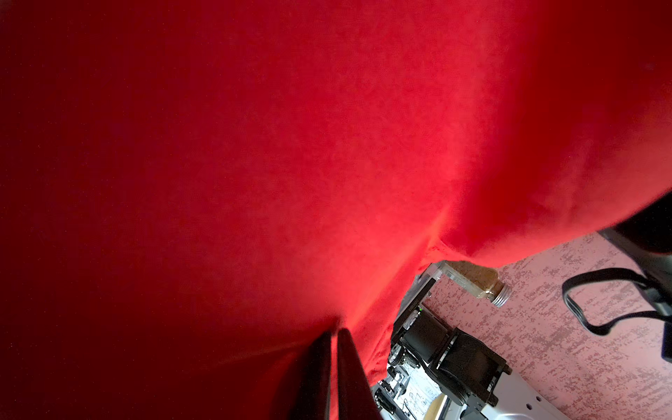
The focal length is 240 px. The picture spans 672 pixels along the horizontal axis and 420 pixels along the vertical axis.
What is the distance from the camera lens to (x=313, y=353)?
0.078 m

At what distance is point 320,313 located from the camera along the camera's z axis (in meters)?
0.084

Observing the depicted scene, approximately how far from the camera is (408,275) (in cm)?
10.8

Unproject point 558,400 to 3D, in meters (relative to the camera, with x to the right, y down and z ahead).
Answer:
(0.550, 0.442, 0.577)

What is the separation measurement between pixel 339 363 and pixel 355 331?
0.029 metres

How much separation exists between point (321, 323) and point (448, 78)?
82mm

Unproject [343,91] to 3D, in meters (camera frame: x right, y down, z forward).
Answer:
(0.002, -0.024, 0.052)

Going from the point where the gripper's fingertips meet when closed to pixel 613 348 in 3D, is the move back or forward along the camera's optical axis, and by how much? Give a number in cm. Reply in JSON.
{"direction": "forward", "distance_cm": 39.1}

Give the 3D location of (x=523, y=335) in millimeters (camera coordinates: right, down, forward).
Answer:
(482, 303, 598)

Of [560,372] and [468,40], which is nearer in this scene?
[468,40]

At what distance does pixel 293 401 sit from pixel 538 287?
704 mm

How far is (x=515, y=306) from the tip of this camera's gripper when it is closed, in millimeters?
705

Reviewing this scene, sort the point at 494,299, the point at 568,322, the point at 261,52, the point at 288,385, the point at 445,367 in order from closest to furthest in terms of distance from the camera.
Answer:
the point at 261,52 → the point at 288,385 → the point at 445,367 → the point at 494,299 → the point at 568,322

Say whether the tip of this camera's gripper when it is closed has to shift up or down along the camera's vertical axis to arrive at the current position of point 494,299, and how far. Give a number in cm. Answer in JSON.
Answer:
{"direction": "down", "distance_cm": 10.9}

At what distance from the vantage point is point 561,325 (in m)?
0.539

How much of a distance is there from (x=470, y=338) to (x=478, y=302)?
0.355 meters

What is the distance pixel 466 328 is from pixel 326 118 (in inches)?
32.48

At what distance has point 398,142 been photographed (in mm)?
64

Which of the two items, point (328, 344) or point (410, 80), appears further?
point (328, 344)

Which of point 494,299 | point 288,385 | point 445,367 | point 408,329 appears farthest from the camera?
point 494,299

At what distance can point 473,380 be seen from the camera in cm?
32.2

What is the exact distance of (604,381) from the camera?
50.9 cm

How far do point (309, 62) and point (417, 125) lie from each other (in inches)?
1.28

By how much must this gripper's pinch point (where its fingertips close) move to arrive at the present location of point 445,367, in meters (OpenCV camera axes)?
(0.160, 0.161, 0.242)

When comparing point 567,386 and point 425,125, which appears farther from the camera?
point 567,386

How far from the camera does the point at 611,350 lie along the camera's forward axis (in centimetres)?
48.9

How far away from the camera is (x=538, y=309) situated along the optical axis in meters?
0.563
